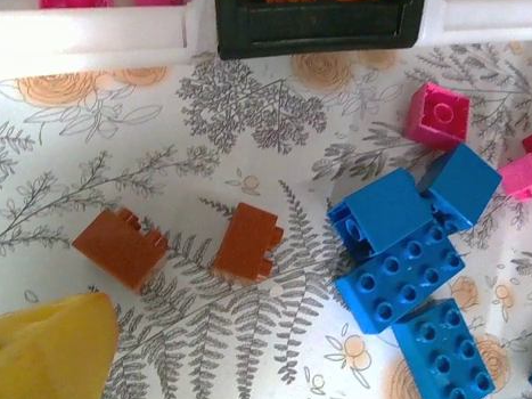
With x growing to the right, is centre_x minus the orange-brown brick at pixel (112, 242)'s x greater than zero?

yes

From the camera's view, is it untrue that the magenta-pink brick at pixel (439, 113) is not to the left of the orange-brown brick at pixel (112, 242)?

no

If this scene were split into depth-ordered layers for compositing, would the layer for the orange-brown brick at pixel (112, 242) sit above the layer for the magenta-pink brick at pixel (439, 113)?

yes

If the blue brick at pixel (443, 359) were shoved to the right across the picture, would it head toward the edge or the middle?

the edge

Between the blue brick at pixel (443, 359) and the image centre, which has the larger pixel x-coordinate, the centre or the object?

the object

